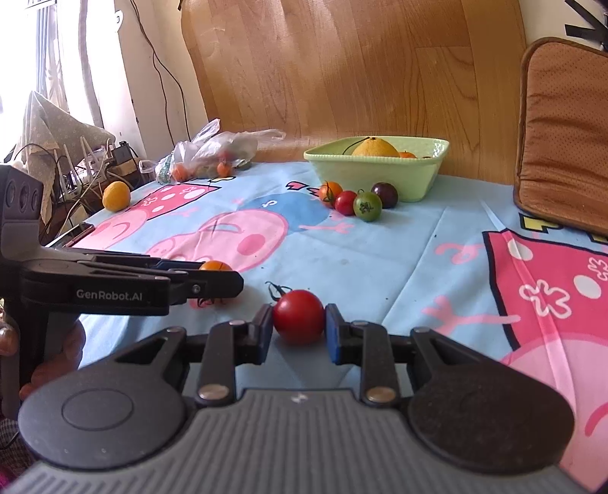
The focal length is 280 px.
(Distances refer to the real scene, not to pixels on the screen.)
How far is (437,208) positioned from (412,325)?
0.163m

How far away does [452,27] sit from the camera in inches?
10.07

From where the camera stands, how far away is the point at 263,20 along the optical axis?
0.427 m

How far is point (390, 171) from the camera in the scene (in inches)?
10.66

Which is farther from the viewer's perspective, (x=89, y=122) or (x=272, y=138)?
(x=89, y=122)

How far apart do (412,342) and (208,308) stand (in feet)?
0.485

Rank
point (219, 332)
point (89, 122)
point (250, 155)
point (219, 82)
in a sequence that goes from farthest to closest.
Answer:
point (89, 122), point (219, 82), point (250, 155), point (219, 332)

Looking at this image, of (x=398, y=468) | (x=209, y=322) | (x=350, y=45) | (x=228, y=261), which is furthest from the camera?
(x=350, y=45)

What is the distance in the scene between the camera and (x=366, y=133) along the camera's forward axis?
457mm

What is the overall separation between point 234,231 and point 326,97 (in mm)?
322

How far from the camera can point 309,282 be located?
19.7cm

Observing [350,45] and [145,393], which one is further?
[350,45]

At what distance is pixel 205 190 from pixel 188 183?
9.9 cm

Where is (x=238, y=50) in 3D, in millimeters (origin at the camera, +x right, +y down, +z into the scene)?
(-127, -423, 508)

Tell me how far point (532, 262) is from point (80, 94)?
1.364 m

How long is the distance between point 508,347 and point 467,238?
0.371ft

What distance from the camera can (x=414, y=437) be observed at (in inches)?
1.60

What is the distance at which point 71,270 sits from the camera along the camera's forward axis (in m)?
0.101

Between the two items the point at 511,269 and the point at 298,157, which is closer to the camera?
the point at 511,269

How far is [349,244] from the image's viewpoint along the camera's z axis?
231mm

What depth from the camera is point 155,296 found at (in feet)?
0.401

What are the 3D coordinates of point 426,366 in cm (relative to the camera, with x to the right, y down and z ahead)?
(3.5, 3.3, 6.5)

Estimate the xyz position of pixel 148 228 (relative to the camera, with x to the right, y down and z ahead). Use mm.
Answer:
(-206, -21, 358)
